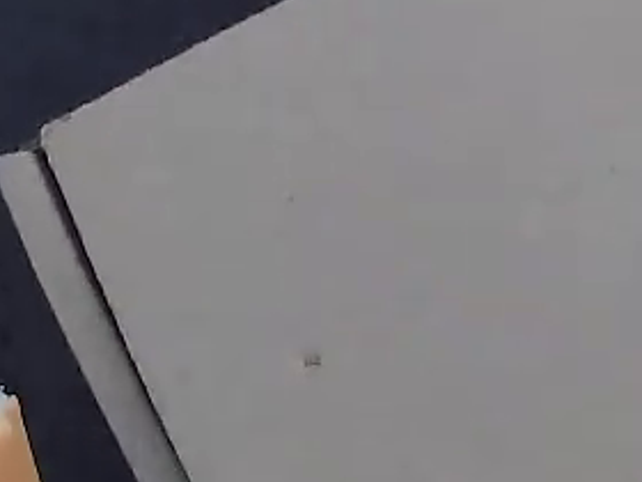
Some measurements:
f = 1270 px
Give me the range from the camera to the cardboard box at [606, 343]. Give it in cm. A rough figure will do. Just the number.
14
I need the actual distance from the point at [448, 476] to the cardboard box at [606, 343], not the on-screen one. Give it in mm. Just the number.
23
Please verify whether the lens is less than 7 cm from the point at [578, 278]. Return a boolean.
False
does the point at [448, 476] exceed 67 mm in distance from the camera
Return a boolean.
True
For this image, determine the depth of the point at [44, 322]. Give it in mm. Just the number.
241
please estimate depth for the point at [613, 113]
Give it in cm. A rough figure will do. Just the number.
15
